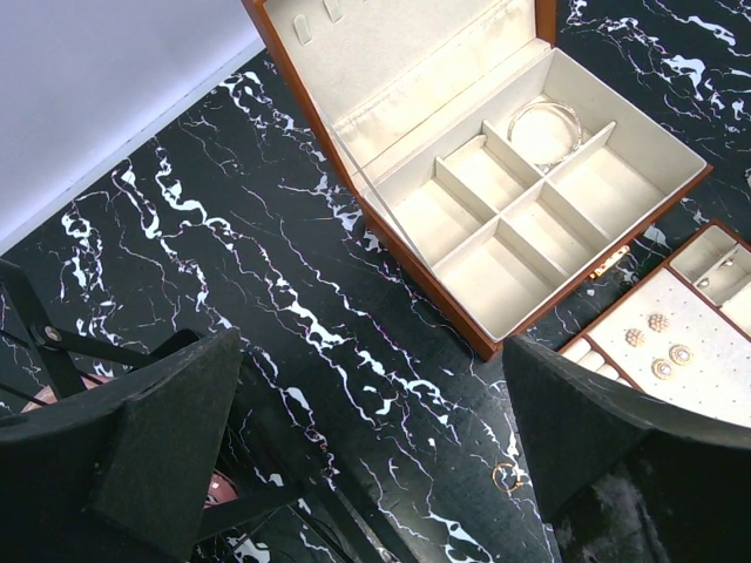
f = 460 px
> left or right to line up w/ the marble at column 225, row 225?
It's left for the marble at column 225, row 225.
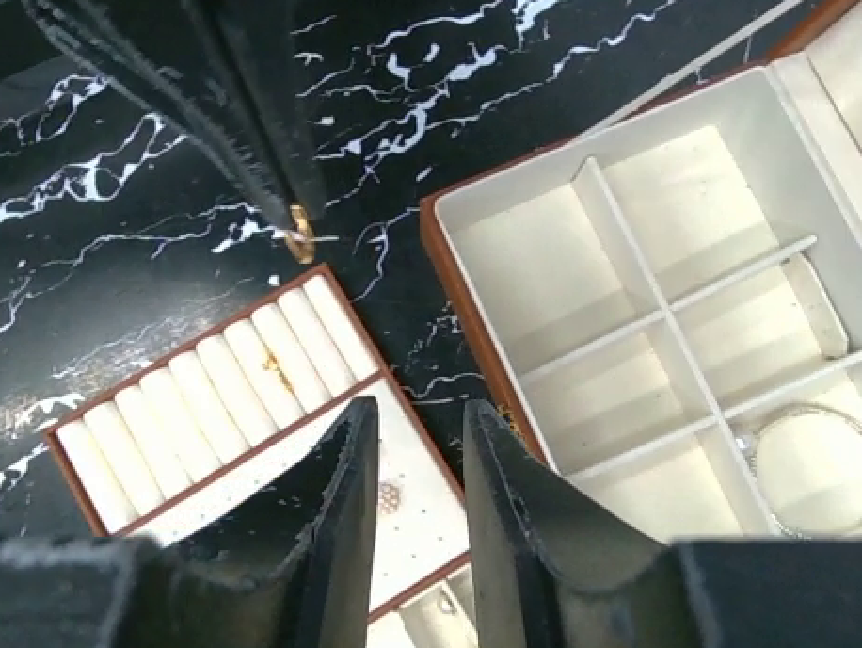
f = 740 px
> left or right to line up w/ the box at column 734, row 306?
It's right for the box at column 734, row 306.
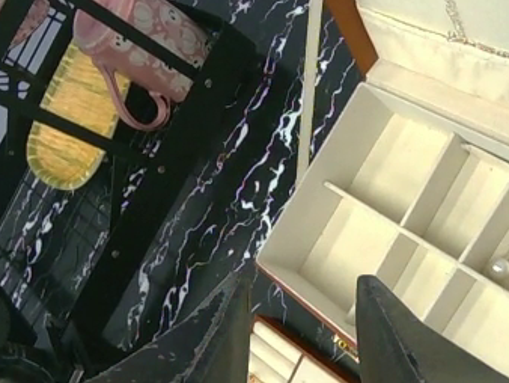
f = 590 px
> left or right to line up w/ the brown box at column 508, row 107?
It's right for the brown box at column 508, row 107.
